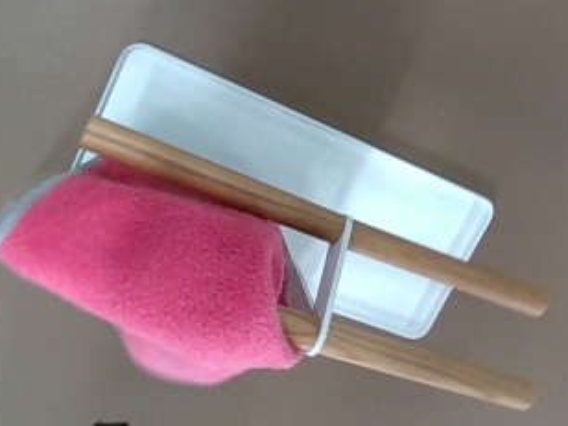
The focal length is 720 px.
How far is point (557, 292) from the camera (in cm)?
49.9
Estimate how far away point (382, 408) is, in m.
0.490
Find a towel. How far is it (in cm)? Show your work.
Location: (174, 266)
Endpoints: (2, 217), (279, 324)
Span in pixels = √((279 - 2)² + (324 - 217)²) = 297 px
True span ≈ 10.9 cm
Distance from the camera = focal length · true span / span in pixels = 720 · 10.9 / 297 = 26.4 cm
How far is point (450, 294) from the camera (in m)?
0.476
